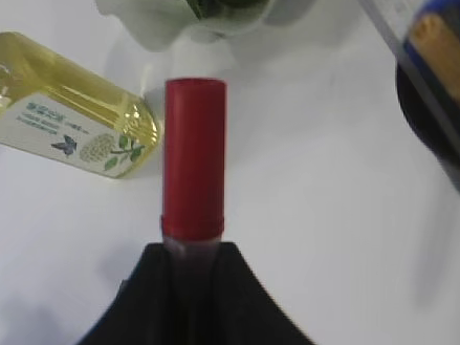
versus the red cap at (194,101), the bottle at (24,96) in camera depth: farther
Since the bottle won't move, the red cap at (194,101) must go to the left in the image to meet it.
